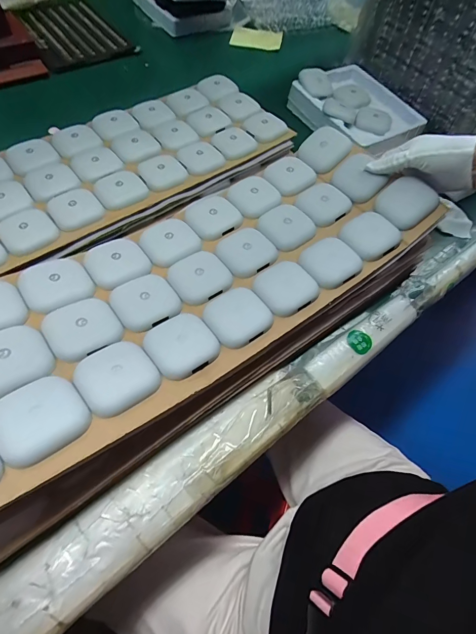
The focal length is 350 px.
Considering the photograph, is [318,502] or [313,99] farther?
[313,99]

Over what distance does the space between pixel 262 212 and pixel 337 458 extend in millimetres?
391

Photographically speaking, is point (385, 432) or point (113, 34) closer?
point (113, 34)

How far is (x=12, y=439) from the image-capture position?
0.895 feet

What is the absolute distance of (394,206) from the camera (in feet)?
1.48

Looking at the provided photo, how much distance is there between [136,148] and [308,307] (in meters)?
0.37

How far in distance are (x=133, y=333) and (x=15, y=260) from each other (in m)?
0.20

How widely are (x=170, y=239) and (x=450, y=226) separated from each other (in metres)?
0.45

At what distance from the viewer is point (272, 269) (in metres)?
0.41

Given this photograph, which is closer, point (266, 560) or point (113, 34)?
point (266, 560)

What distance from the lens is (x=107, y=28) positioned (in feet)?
2.63

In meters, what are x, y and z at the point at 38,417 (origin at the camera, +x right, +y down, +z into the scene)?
(-0.163, 0.083, 0.287)

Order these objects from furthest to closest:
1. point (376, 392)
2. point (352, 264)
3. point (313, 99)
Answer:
point (376, 392) > point (313, 99) > point (352, 264)

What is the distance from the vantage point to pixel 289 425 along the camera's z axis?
0.40m

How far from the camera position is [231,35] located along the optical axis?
82.6cm

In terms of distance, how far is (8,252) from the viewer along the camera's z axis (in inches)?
16.70

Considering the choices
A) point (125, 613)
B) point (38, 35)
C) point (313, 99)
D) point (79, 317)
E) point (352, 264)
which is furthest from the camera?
point (38, 35)

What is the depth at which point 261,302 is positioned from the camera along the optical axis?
39.1 centimetres

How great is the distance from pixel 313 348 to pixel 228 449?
164 mm

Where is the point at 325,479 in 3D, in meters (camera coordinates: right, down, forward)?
(0.134, 0.249, 0.536)

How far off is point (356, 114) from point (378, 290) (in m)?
0.43

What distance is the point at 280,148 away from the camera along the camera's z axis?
572mm

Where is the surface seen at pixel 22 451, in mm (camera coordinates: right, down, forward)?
(-166, 104, 269)
